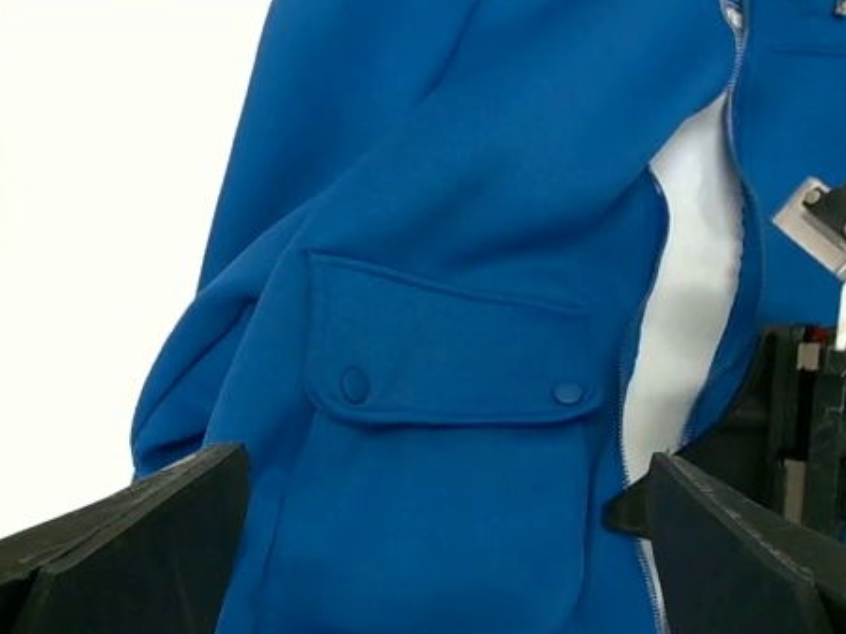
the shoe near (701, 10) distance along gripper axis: Not in this picture
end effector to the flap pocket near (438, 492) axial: 9 cm
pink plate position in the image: Pink plate not found
